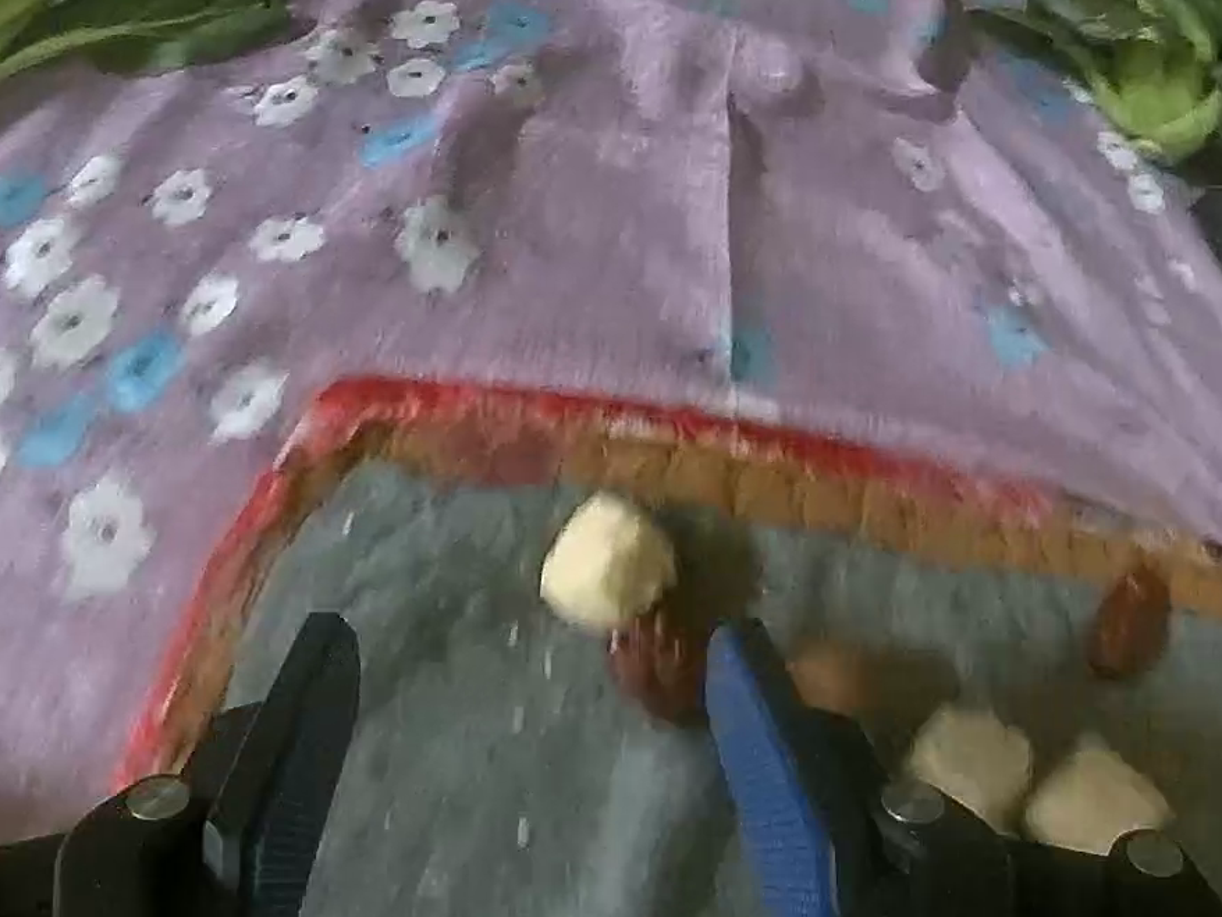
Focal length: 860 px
- grip width for the pale peeled chunk @ column 613, row 567: 2 centimeters
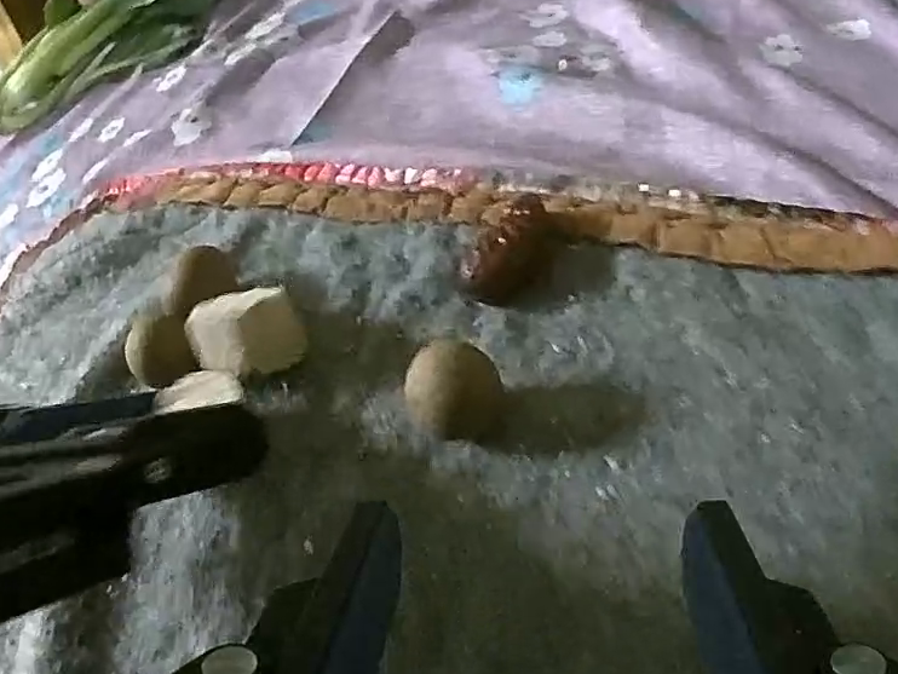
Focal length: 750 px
- grip width for the small brown round fruit @ column 452, row 389: 2 centimeters
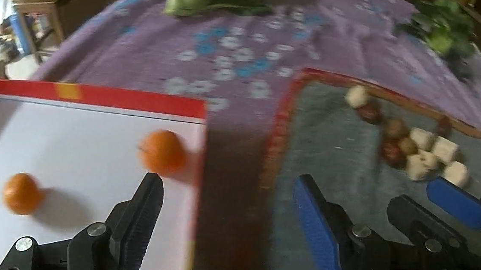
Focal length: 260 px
- grip width for the orange @ column 162, row 153: 3 centimeters
